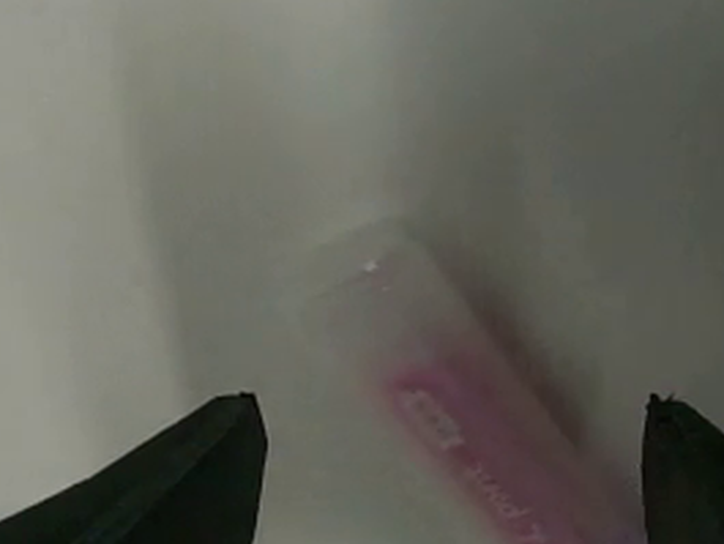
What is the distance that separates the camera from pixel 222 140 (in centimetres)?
15.3

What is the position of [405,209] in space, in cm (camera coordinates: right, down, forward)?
(0.7, -0.9, 15.7)

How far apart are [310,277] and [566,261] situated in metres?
0.04

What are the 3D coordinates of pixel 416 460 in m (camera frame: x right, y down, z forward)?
(0.010, 0.032, 0.184)

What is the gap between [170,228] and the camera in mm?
162

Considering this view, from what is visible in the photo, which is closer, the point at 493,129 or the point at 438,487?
the point at 493,129

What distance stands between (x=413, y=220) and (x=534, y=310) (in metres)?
0.02

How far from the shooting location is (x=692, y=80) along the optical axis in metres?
0.14

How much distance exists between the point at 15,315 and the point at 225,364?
3.3 cm

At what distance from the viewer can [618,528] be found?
17.7 centimetres

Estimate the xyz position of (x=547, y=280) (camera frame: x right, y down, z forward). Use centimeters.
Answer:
(2.8, 0.1, 16.1)

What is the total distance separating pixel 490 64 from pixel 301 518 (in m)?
0.09

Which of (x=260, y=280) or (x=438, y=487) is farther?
(x=438, y=487)

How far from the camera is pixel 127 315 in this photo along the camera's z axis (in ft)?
0.56

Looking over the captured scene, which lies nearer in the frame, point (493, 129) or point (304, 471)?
point (493, 129)

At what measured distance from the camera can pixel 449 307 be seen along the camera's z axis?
161 millimetres

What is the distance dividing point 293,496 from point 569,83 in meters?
0.09

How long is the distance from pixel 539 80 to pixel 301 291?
1.93 inches

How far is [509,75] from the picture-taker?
14.4 centimetres

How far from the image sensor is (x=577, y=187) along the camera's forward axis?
0.15 meters

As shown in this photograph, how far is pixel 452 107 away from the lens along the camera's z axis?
14.7 centimetres
